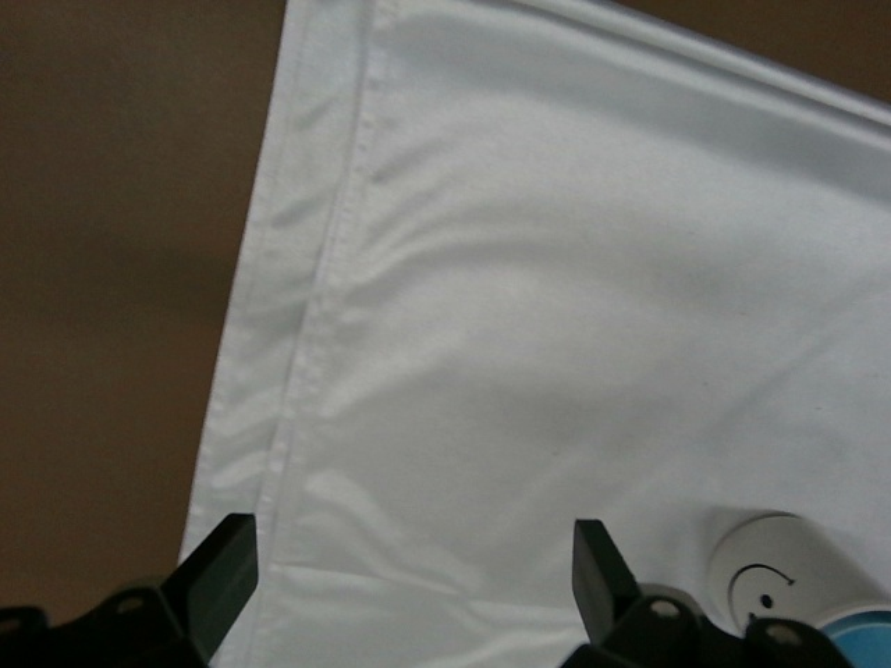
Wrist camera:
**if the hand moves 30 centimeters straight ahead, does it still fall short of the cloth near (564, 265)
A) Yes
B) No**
B)

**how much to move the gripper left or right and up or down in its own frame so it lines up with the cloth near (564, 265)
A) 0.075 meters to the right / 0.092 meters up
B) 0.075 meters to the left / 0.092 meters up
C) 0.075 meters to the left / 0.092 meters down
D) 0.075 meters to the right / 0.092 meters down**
A)

